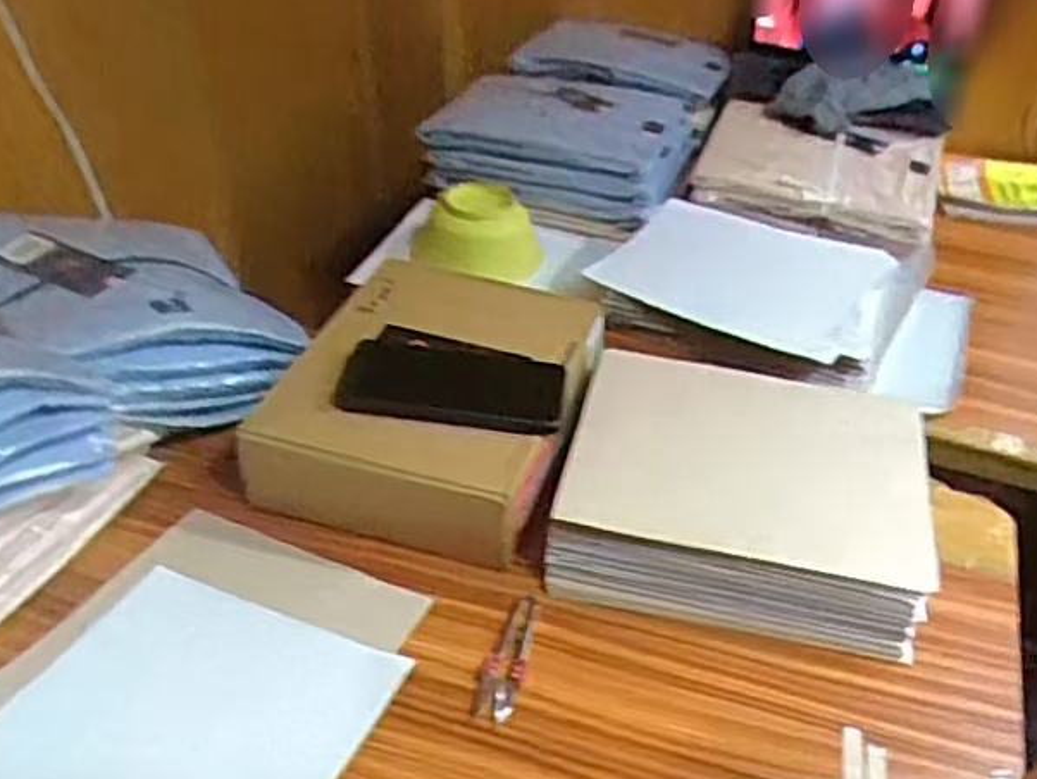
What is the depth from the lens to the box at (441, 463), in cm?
81.1
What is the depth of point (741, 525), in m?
0.729
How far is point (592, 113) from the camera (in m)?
1.156
